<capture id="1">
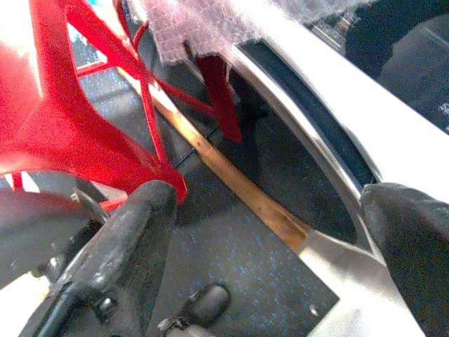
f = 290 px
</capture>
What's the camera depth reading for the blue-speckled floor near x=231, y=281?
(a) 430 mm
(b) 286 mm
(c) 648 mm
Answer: c
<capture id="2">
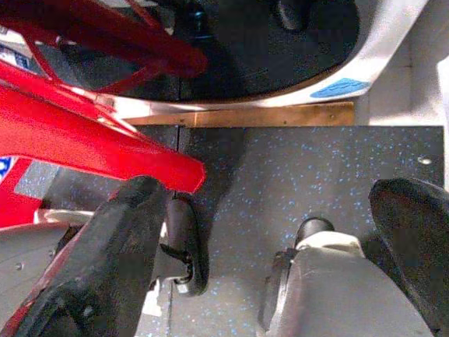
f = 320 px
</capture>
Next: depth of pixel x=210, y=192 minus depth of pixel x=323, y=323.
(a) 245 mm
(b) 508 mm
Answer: b
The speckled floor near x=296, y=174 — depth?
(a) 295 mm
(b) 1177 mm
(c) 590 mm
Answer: c
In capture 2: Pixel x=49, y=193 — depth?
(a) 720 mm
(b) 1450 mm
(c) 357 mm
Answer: a
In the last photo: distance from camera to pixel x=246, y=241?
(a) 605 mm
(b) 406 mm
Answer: a
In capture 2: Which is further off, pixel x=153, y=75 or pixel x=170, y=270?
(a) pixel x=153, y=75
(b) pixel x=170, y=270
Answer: a
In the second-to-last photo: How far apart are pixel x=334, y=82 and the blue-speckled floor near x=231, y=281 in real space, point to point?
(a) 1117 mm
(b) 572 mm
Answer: b
